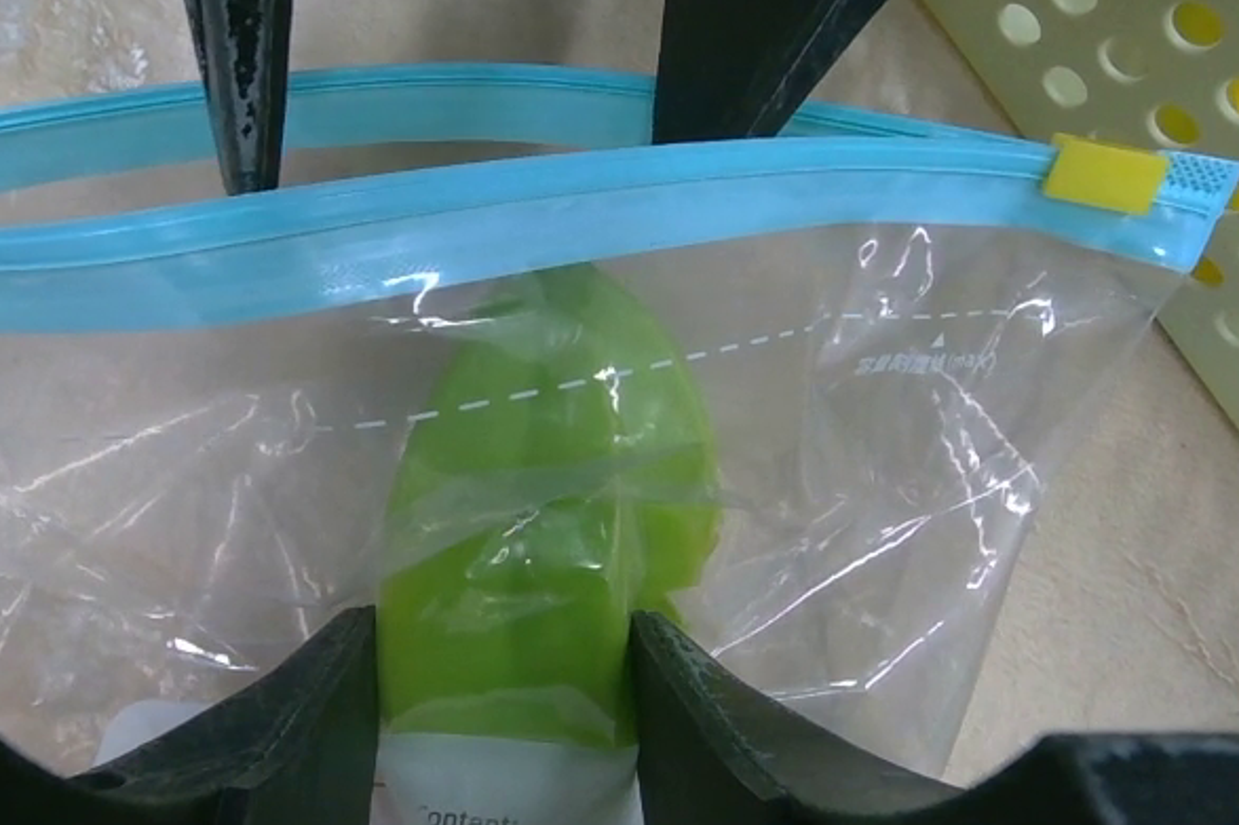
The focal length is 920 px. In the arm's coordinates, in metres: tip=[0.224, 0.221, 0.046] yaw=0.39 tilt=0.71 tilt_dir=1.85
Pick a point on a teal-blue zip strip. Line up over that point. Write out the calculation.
Teal-blue zip strip: at (330, 245)
Going straight down, the gripper lands at: (508, 621)
Error right in the picture ≈ -0.022 m
Error up in the picture ≈ 0.054 m
Picture right, in the arm's axes = (cos(yaw), sin(yaw)) = (cos(0.39), sin(0.39)) = (0.925, 0.380)
Picture up, in the arm's axes = (-sin(yaw), cos(yaw)) = (-0.380, 0.925)
Move = error right * picture right + error up * picture up = -0.022 * (0.925, 0.380) + 0.054 * (-0.380, 0.925) = (-0.041, 0.042) m
New position = tip + move = (0.224, 0.221) + (-0.041, 0.042) = (0.183, 0.263) m
Length of the move = sqrt((-0.041)^2 + 0.042^2) = 0.059 m
Lined up to begin with (within 0.02 m)? 0.059 >= 0.02, so no
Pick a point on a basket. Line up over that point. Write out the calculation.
Basket: at (1168, 9)
Going straight down, the gripper lands at: (508, 621)
Error right in the picture ≈ 0.105 m
Error up in the picture ≈ 0.097 m
Picture right, in the arm's axes = (cos(yaw), sin(yaw)) = (cos(0.39), sin(0.39)) = (0.925, 0.380)
Picture up, in the arm's axes = (-sin(yaw), cos(yaw)) = (-0.380, 0.925)
Move = error right * picture right + error up * picture up = 0.105 * (0.925, 0.380) + 0.097 * (-0.380, 0.925) = (0.060, 0.130) m
New position = tip + move = (0.224, 0.221) + (0.060, 0.130) = (0.284, 0.351) m
Length of the move = sqrt(0.060^2 + 0.130^2) = 0.143 m
Lined up to begin with (within 0.02 m)? 0.143 >= 0.02, so no
